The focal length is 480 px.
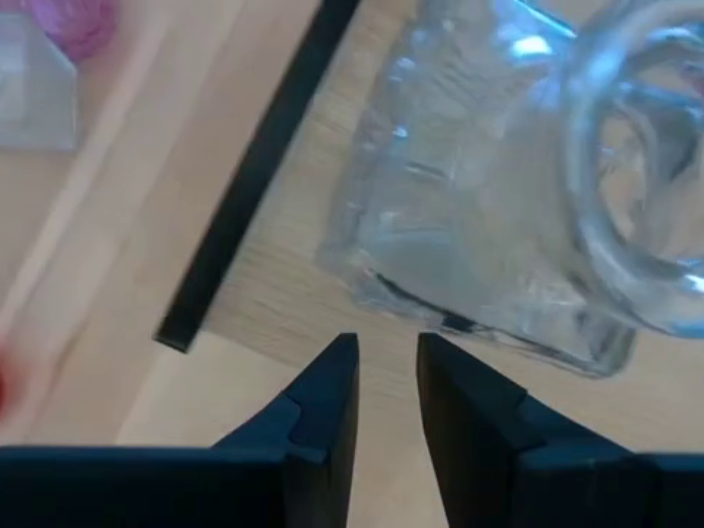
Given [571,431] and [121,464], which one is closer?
[121,464]

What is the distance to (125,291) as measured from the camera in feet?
0.973

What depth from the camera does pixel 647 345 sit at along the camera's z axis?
0.213 meters

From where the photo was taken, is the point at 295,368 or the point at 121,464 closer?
the point at 121,464

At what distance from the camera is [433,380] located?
0.090 metres

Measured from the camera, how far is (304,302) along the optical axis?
0.576 feet

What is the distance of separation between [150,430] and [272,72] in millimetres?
247

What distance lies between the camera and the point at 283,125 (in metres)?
0.145

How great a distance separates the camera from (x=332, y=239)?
0.582 ft

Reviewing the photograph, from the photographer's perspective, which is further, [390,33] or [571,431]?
[390,33]

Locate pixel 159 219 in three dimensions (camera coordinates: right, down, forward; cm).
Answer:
(-12.3, -2.9, 30.0)

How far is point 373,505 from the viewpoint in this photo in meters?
0.331

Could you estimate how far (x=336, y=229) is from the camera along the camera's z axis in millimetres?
178

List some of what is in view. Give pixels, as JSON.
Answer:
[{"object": "square vase", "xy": [512, 191]}]

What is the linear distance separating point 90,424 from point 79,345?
51 millimetres

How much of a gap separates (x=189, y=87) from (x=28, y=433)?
0.785ft

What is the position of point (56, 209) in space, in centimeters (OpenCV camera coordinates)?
(-18.2, -3.4, 28.6)

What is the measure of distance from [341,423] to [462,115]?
9.4 centimetres
